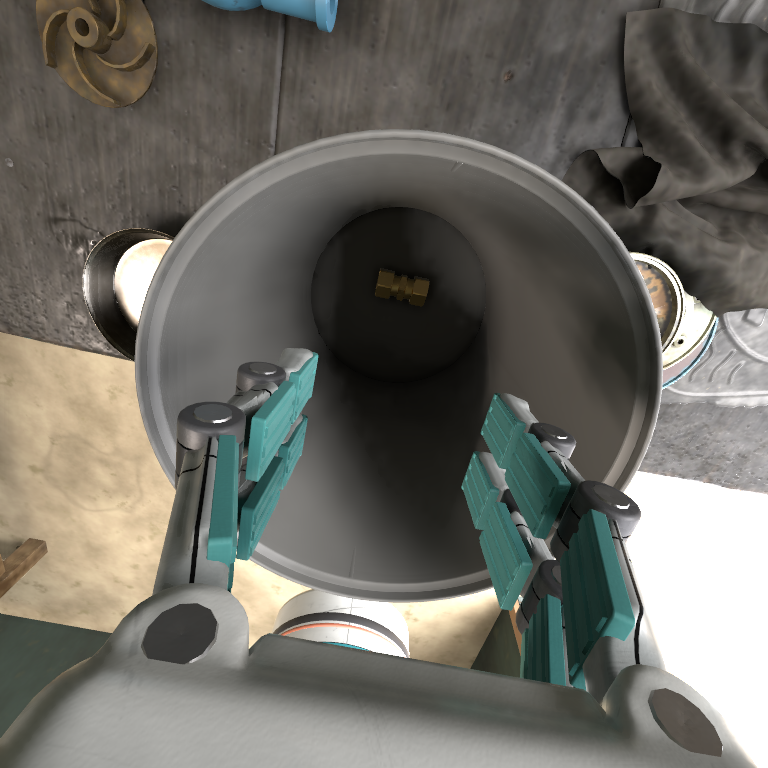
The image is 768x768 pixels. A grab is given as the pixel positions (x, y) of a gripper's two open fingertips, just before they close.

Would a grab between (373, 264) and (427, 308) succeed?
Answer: Yes

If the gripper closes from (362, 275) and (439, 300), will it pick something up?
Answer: Yes

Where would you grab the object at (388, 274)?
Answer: [[363, 278], [440, 292]]

